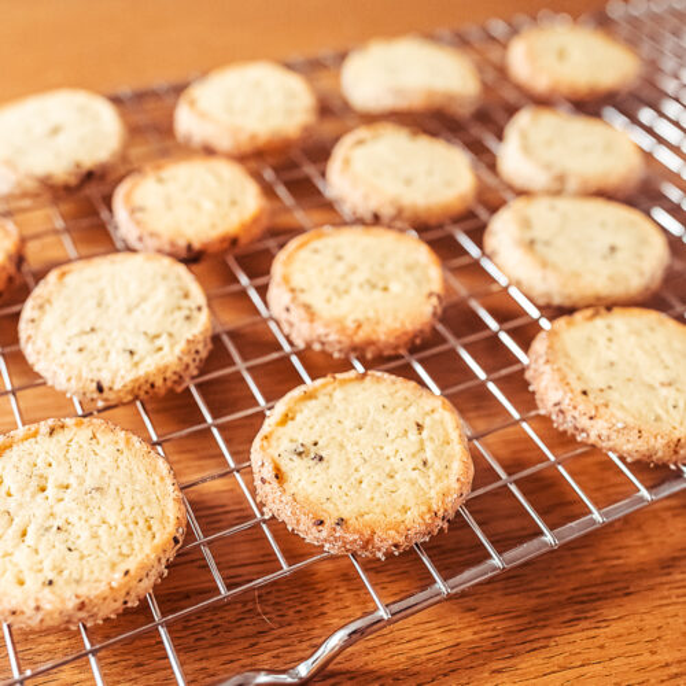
> Which is the closer of the two, pixel [423, 205] or pixel [3, 482]?
Pixel [3, 482].
> how far away is the cookie seen at [362, 463] from the camera in this shot
A rough figure will do.
28 centimetres.
> which of pixel [668, 445] and pixel [235, 255] does the camera see from farther away
Pixel [235, 255].
> Calculate the distance from pixel [235, 255] to the cookie seen at [362, 463]. A rough figure will do.
9 centimetres.
